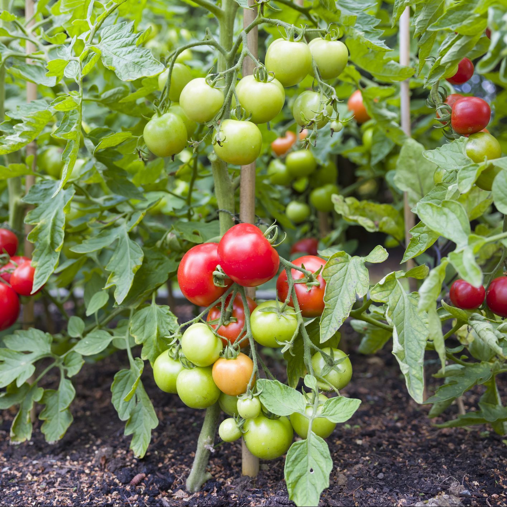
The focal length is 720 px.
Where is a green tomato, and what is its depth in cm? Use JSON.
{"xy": [267, 436], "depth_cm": 78.8}
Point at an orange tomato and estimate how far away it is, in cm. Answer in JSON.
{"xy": [233, 374], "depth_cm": 78.6}
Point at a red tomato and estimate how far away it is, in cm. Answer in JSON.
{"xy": [247, 255], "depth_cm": 77.9}
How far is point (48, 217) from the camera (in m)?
0.943
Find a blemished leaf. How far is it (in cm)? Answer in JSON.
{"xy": [404, 330], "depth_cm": 76.4}
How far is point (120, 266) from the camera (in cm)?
92.1
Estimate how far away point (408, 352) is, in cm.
74.8
